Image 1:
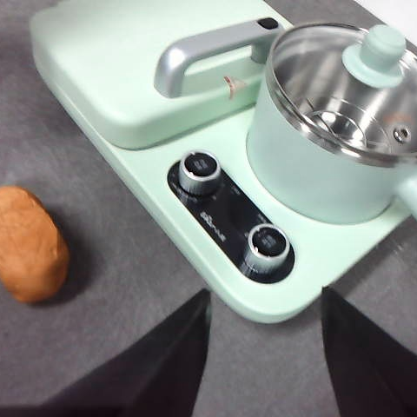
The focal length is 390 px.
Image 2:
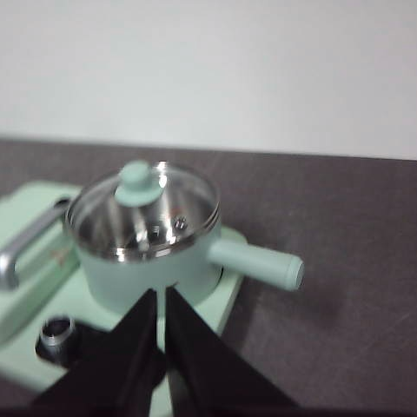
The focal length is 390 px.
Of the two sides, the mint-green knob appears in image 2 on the left.
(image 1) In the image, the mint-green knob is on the right.
